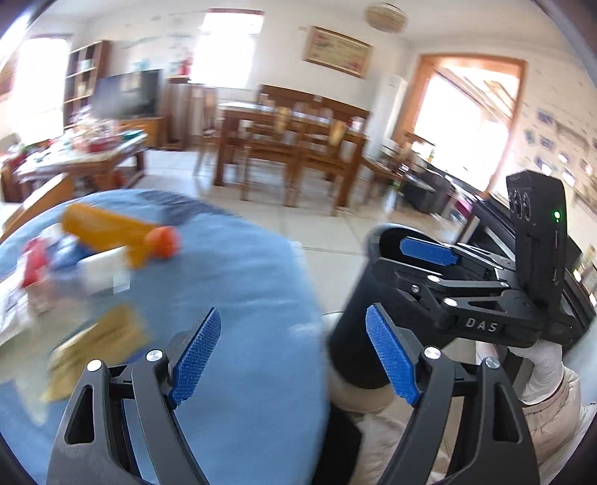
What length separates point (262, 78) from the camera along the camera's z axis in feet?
8.906

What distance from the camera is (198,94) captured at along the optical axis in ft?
8.421

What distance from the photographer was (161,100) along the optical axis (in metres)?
2.369

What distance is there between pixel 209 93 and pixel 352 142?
1507 mm

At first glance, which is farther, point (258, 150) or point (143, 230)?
point (258, 150)

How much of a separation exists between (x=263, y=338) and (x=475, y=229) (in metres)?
2.016

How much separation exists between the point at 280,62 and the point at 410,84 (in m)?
2.070

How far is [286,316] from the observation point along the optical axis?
0.775 ft

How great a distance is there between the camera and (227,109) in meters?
1.632

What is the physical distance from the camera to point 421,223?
102.26 inches

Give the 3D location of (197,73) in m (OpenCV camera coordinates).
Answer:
(-1.444, -2.683, 2.505)

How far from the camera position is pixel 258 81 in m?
2.731

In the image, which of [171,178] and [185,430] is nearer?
[185,430]

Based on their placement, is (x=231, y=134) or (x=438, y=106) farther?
(x=438, y=106)

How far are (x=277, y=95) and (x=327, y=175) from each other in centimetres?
157.4

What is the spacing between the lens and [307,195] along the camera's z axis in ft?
7.662

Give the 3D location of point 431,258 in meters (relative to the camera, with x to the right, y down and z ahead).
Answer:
(0.120, 0.007, 0.173)
